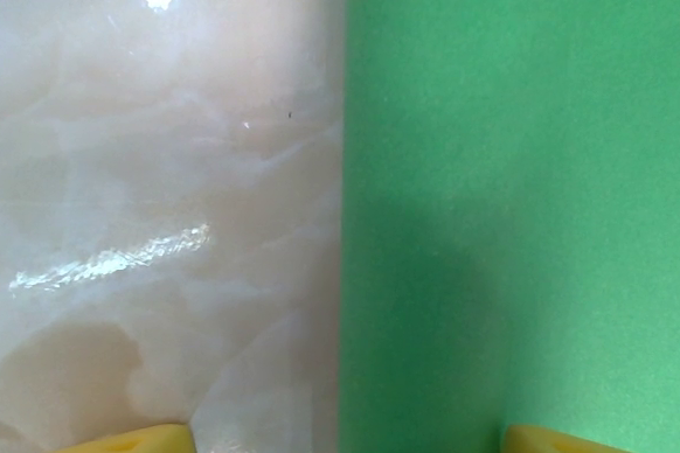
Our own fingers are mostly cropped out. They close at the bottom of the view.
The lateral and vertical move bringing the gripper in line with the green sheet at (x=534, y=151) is 35 millimetres right and 55 millimetres up.
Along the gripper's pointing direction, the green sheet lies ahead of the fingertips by 19 millimetres.
